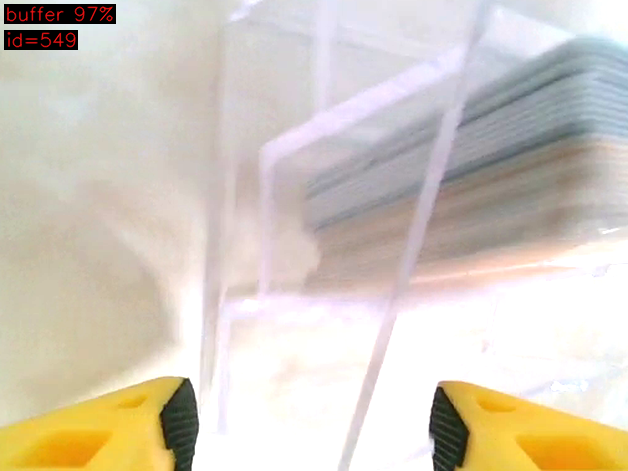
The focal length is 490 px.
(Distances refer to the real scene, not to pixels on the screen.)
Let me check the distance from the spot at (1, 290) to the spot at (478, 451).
0.081 metres.
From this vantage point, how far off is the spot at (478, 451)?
0.070 metres.
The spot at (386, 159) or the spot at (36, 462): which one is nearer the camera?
The spot at (36, 462).
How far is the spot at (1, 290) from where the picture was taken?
0.084 metres.
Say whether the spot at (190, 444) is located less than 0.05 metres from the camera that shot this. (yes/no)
No.
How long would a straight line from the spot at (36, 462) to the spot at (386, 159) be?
0.096 metres.
